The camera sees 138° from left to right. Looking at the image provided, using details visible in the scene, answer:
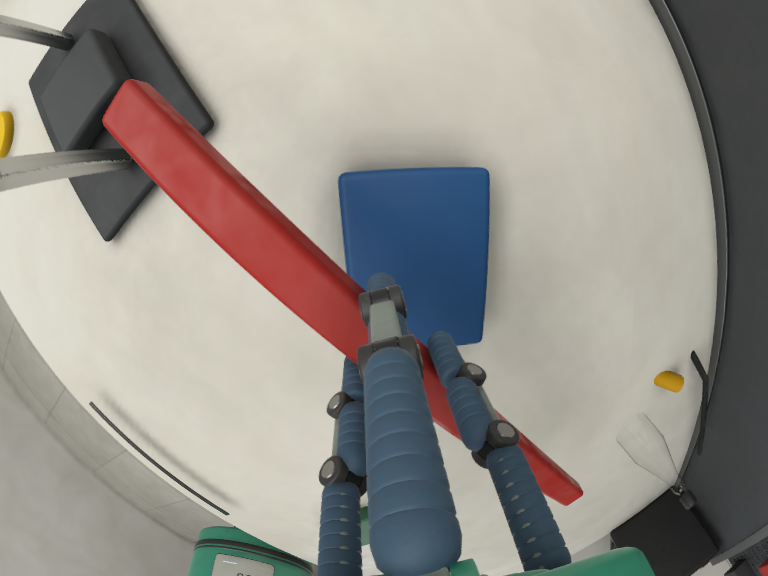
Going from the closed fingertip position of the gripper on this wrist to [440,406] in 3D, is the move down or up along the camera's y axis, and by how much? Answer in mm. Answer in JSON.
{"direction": "down", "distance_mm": 42}

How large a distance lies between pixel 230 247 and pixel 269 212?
2.5cm

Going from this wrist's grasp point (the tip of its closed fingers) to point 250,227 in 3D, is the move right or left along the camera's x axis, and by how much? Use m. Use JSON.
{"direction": "left", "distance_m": 0.067}

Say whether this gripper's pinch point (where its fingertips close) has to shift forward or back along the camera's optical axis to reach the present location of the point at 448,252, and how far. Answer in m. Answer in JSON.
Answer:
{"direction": "forward", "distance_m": 0.078}

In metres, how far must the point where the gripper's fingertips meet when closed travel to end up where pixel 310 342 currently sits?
0.17

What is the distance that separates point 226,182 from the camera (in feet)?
0.41

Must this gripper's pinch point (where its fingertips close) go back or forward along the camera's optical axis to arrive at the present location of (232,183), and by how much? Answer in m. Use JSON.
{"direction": "back", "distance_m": 0.046}

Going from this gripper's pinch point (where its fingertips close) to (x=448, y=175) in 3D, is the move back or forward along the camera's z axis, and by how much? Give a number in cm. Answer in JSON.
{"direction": "forward", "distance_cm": 5.5}

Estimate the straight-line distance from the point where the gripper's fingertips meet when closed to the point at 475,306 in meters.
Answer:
0.12

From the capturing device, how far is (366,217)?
0.23 m

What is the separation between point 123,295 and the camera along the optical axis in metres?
0.28

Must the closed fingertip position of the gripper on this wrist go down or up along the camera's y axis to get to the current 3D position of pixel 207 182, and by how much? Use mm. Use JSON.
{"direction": "up", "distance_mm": 78}

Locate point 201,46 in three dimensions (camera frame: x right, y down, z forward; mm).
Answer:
(-170, -225, 201)

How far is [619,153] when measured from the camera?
0.27m

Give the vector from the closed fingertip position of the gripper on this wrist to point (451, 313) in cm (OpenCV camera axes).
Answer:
(5.2, -0.8, 9.8)

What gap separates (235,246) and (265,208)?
0.90 inches

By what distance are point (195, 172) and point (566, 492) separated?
425mm

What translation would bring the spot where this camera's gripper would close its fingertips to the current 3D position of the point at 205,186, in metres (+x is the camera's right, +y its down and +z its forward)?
(-0.088, -0.077, -0.048)

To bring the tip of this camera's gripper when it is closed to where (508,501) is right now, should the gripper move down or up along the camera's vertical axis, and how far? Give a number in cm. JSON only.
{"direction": "down", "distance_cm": 4.5}

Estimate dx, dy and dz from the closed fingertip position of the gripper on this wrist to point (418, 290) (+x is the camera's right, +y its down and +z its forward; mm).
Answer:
(22, -28, 88)
